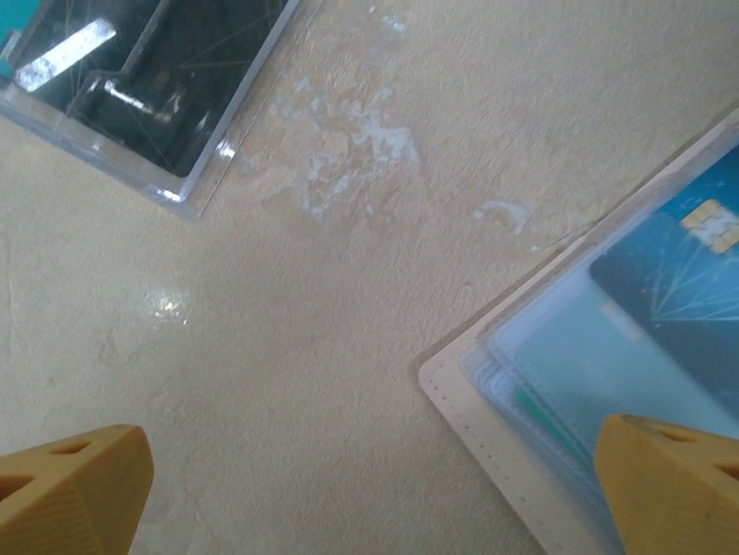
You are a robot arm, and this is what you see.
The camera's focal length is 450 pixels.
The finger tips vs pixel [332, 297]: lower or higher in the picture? lower
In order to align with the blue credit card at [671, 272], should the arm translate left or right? right
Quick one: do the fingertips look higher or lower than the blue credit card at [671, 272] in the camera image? lower
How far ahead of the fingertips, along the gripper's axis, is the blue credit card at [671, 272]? 24 mm
